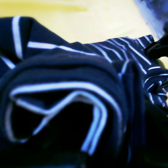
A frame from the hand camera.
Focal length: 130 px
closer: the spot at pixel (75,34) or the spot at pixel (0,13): the spot at pixel (0,13)
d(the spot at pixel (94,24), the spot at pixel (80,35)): 5.8 cm
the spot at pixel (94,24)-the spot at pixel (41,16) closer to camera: the spot at pixel (41,16)
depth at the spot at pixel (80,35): 22.5 cm
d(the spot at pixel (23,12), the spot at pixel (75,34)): 7.2 cm
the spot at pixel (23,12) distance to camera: 17.8 cm
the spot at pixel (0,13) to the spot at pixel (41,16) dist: 4.8 cm
